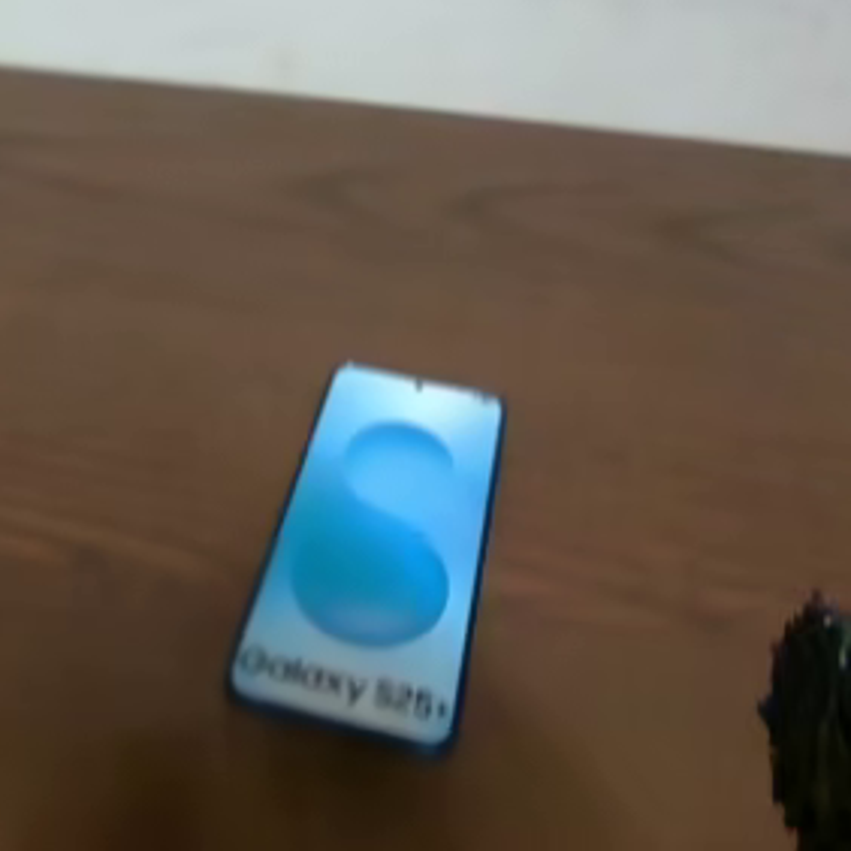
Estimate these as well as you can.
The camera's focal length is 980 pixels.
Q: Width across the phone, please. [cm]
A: approximately 7.3 centimeters
